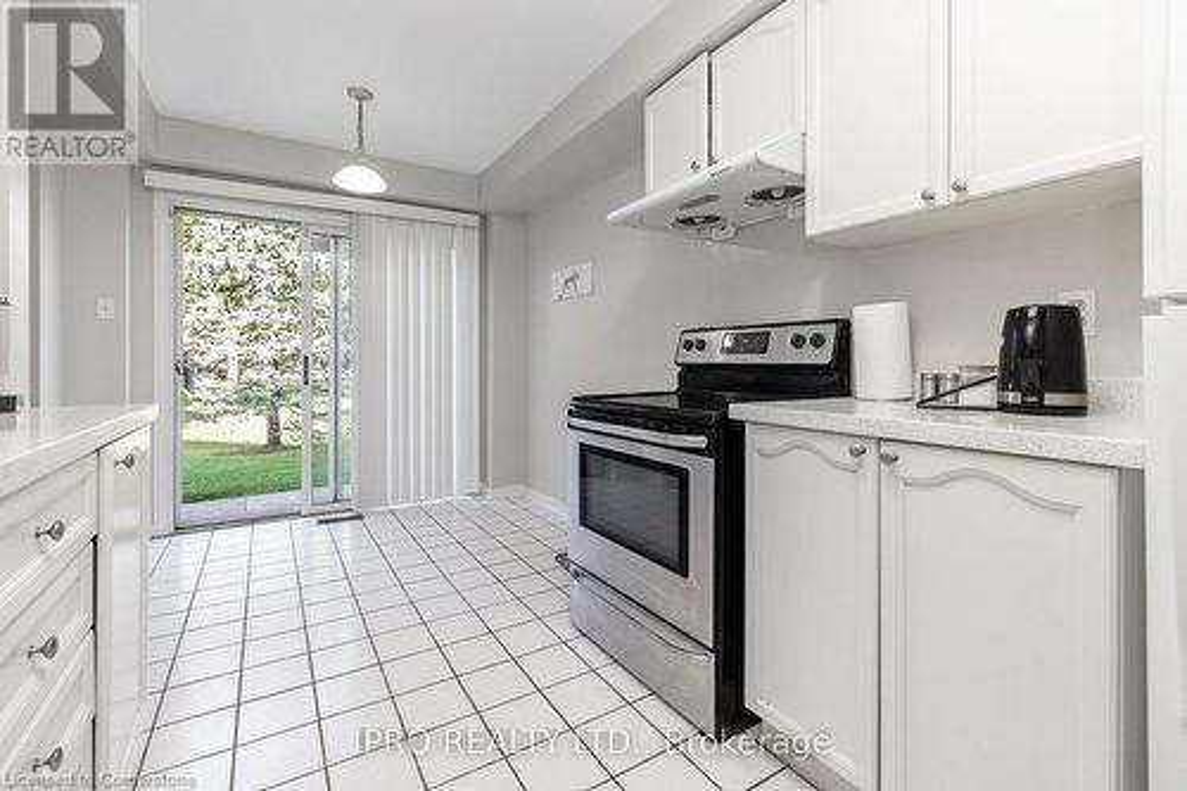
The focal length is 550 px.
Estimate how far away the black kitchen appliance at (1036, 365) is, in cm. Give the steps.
Edge pixels: (1042, 303), (1042, 414)
Actual span ~ 25.1 cm
Apparent span = 414 - 303 = 111 px
Depth = focal length * actual span / apparent span = 550 * 25.1 / 111 = 124.4 cm
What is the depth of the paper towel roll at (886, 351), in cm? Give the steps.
Edge pixels: (881, 302), (883, 401)
Actual span ~ 30.5 cm
Apparent span = sqrt((883 - 881)**2 + (401 - 302)**2) = 99 px
Depth = focal length * actual span / apparent span = 550 * 30.5 / 99 = 169.4 cm
